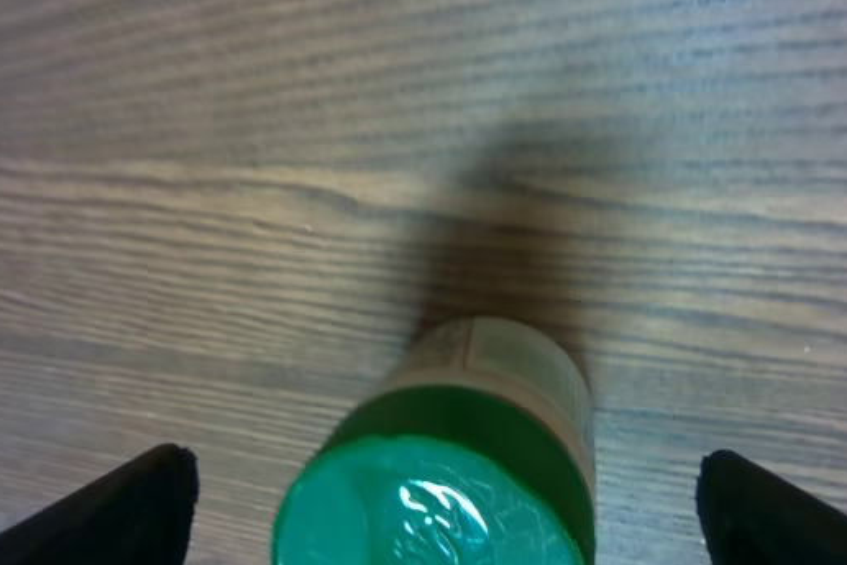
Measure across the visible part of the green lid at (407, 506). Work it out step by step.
Actual size ≈ 5.1 cm
Edges: (283, 506), (547, 506)
Size in pixels = 547 − 283 = 264 px
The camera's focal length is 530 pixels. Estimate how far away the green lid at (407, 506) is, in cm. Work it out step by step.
Distance = focal length × actual size ÷ size in pixels = 530 × 5.1 ÷ 264 = 10.2 cm
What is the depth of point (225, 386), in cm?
20.7
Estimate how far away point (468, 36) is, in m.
0.164
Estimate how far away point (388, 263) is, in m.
0.183
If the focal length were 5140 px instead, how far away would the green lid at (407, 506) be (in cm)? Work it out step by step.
Distance = focal length × actual size ÷ size in pixels = 5140 × 5.1 ÷ 264 = 99.3 cm
